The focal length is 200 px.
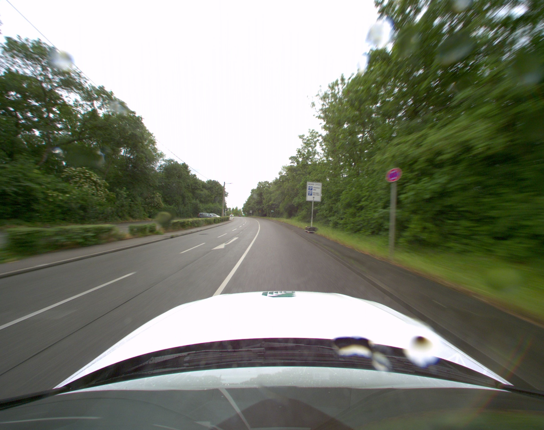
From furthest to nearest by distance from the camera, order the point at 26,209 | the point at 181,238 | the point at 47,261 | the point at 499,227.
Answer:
1. the point at 26,209
2. the point at 181,238
3. the point at 47,261
4. the point at 499,227

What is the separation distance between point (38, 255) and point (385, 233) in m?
14.2

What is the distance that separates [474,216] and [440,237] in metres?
1.40

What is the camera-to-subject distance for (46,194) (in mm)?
19141

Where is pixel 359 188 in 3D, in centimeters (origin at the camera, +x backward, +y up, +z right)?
(-1431, 176, 588)

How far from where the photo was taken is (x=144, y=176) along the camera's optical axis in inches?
1371

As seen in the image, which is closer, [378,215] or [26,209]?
[378,215]

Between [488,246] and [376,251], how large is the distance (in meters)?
3.11

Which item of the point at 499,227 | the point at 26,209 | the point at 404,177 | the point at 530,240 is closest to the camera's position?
the point at 530,240

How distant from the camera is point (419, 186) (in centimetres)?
851

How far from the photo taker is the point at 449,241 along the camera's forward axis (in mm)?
7342

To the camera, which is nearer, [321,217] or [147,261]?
[147,261]

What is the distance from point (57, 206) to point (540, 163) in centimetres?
3182

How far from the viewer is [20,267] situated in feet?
19.0

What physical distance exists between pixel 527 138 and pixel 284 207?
1597 inches

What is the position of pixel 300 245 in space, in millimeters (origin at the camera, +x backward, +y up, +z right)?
(-10073, -1567, 1199)

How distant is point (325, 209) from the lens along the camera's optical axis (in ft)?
73.9

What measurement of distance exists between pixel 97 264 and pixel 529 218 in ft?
40.2

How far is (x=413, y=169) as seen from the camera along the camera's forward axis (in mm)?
9019

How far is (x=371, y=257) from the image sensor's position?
22.4ft

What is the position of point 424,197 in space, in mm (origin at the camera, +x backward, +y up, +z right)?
(-8511, 669, 6232)

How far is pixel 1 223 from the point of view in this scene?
1596cm

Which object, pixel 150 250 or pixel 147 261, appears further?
pixel 150 250
